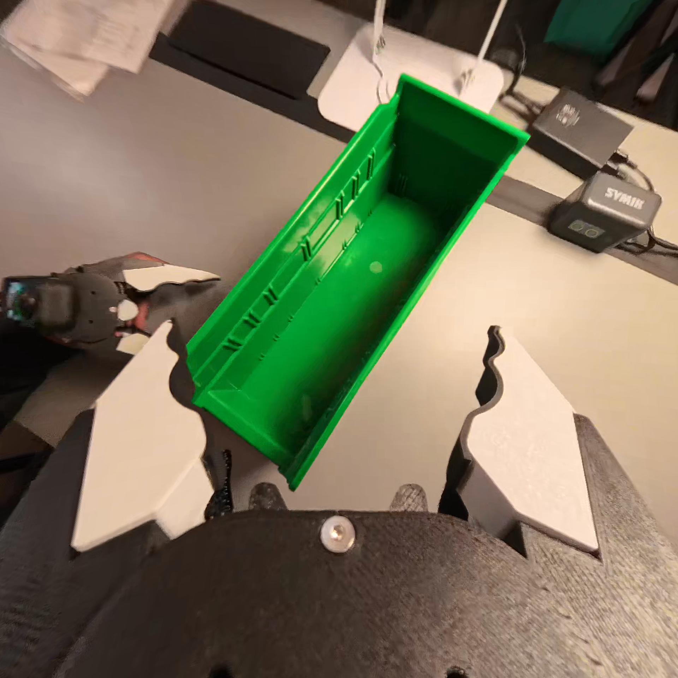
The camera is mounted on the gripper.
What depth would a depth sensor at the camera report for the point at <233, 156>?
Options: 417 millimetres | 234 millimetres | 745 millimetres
417 millimetres
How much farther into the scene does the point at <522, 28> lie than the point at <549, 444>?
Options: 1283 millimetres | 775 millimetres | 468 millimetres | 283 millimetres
1283 millimetres
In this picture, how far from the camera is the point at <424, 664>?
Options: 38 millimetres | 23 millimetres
38 millimetres
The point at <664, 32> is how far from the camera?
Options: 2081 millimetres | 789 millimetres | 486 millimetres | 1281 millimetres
1281 millimetres
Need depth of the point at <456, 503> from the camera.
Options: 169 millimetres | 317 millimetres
317 millimetres
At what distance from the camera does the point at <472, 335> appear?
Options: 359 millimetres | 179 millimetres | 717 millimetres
359 millimetres
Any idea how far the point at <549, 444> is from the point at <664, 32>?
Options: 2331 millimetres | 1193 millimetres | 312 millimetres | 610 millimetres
2331 millimetres
